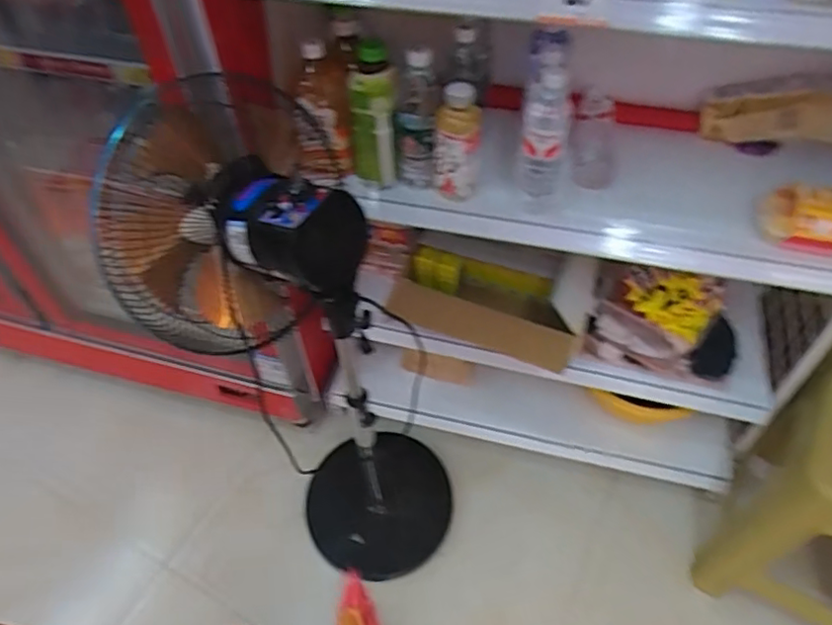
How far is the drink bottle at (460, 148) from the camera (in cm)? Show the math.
Edge pixels: (460, 80), (452, 199)
Actual size ≈ 18.3 cm
Apparent size = √((460 - 452)² + (199 - 80)²) = 119 px
Focal length ≈ 620 px
Depth = focal length × actual size / apparent size = 620 × 18.3 / 119 = 95.3 cm
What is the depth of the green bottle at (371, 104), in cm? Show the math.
Edge pixels: (371, 37), (373, 184)
Actual size ≈ 23.3 cm
Apparent size = √((373 - 371)² + (184 - 37)²) = 147 px
Depth = focal length × actual size / apparent size = 620 × 23.3 / 147 = 98.3 cm
